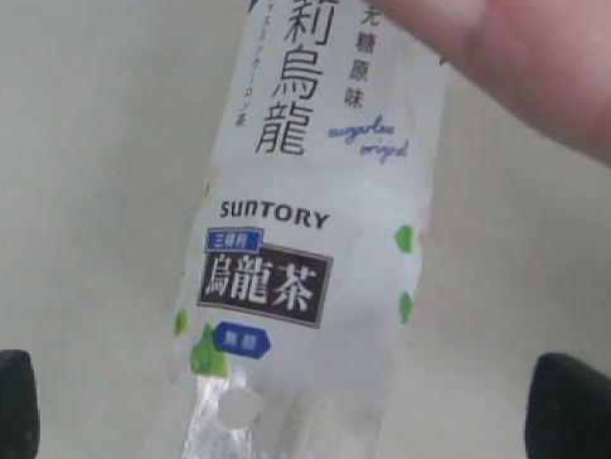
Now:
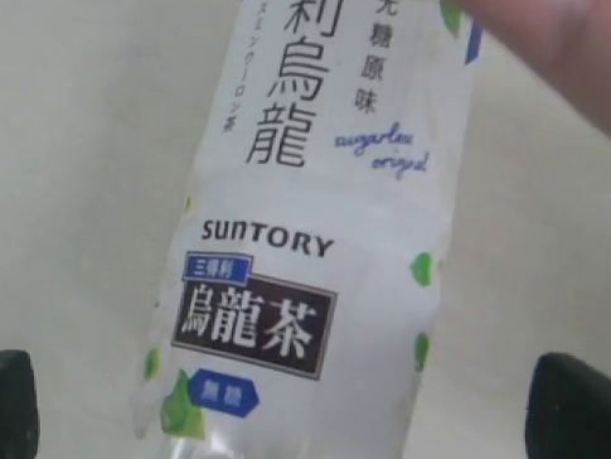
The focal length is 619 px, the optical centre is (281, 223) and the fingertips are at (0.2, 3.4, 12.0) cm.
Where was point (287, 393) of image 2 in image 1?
[293, 339]
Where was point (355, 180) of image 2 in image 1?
[346, 165]
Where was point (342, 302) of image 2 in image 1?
[336, 265]
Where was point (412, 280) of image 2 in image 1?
[396, 248]
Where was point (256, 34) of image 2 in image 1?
[261, 44]
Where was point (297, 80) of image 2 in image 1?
[297, 82]
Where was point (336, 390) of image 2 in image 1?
[334, 337]
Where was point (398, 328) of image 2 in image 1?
[385, 287]
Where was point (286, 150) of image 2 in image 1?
[288, 141]
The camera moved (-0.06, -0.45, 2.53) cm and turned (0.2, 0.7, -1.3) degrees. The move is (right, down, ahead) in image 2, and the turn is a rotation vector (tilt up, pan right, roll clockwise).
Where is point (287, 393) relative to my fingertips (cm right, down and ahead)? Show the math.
Match in image 1: (293, 339)
Lens distortion: small
Corrected for the turn = (293, 339) rotated by (-0.2, -0.7, 1.3) degrees = (283, 341)
Parallax in y = 341 - 393 = -52 px
Pixels from centre = 341 - 223 = 118 px
Depth = (focal length * move down - pixels from centre * move ahead) / parallax = (619 * (-0.45) - 118 * 2.53) / (-52) = (-278.55 - 298.54) / (-52) = -577.09 / (-52) = 11.1 cm
Right of the camera = (x - centre x) * depth / focal length = (287 - 281) * 11.1 / 619 = 0.1 cm
Down from the camera = (y - centre y) * depth / focal length = (393 - 223) * 11.1 / 619 = 3.0 cm
Offset = (right, down, depth) - fingertips = (0.1, 3.0, 11.1) - (0.2, 3.4, 12.0) = (-0.1, -0.4, -0.9) cm
Would the fingertips close on that exact spot? yes
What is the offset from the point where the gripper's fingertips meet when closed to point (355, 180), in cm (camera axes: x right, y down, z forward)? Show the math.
Match in image 1: (346, 165)
Lens distortion: small
Corrected for the turn = (346, 165) rotated by (-0.2, -0.7, 1.3) degrees = (340, 169)
Parallax in x = 340 - 355 = -15 px
Pixels from centre = 340 - 281 = 59 px
Depth = (focal length * move right - pixels from centre * move ahead) / parallax = (619 * (-0.06) - 59 * 2.53) / (-15) = (-37.14 - 149.27) / (-15) = -186.41 / (-15) = 12.4 cm
Right of the camera = (x - centre x) * depth / focal length = (355 - 281) * 12.4 / 619 = 1.5 cm
Down from the camera = (y - centre y) * depth / focal length = (180 - 223) * 12.4 / 619 = -0.9 cm
Offset = (right, down, depth) - fingertips = (1.5, -0.9, 12.4) - (0.2, 3.4, 12.0) = (1.3, -4.3, 0.4) cm
Would the fingertips close on that exact spot? no
